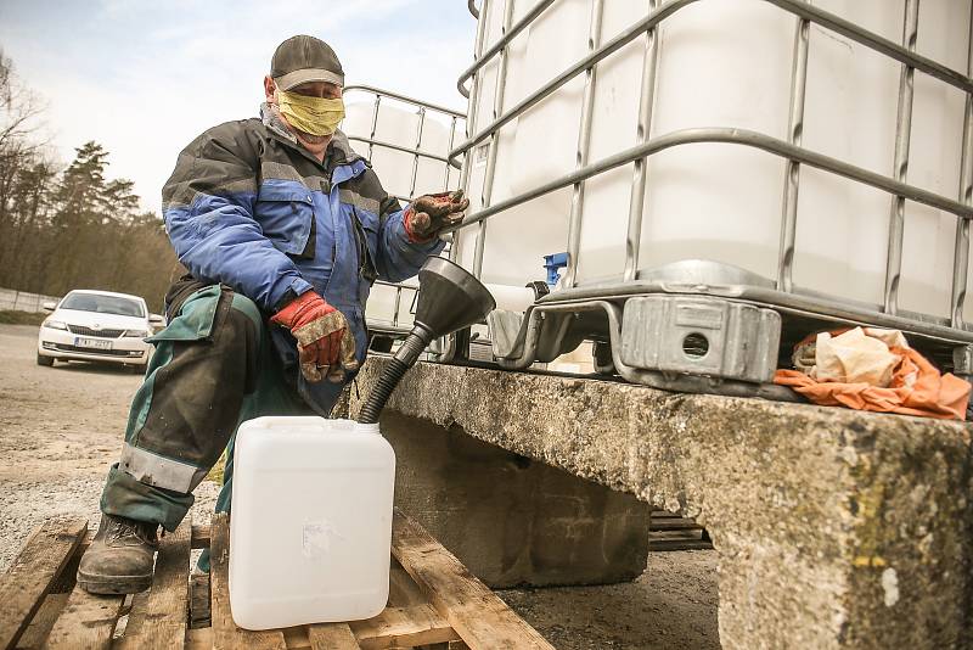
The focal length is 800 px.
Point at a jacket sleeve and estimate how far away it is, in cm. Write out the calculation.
Pixel: (225, 219)
Edge pixels: (193, 141), (266, 309)
Size in the image = √((266 - 193)² + (309 - 141)²) = 183 px
Real size ≈ 38.7 cm
Distance = focal length · real size / size in the image = 800 · 38.7 / 183 = 169.2 cm
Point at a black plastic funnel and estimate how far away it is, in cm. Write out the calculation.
Pixel: (432, 323)
Edge pixels: (360, 421), (467, 273)
Size in the image = √((467 - 360)² + (421 - 273)²) = 183 px
Real size ≈ 34.8 cm
Distance = focal length · real size / size in the image = 800 · 34.8 / 183 = 152.1 cm
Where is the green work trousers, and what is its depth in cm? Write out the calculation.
Pixel: (196, 404)
Edge pixels: (135, 519), (252, 302)
Size in the image = √((252 - 135)² + (519 - 302)²) = 247 px
Real size ≈ 46.7 cm
Distance = focal length · real size / size in the image = 800 · 46.7 / 247 = 151.3 cm
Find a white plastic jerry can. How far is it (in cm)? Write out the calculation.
Pixel: (310, 521)
Edge pixels: (298, 623), (320, 419)
Size in the image = √((320 - 298)² + (623 - 419)²) = 205 px
Real size ≈ 33.8 cm
Distance = focal length · real size / size in the image = 800 · 33.8 / 205 = 131.9 cm
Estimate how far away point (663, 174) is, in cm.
127.6
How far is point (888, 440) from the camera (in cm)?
94.3
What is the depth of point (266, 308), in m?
1.62
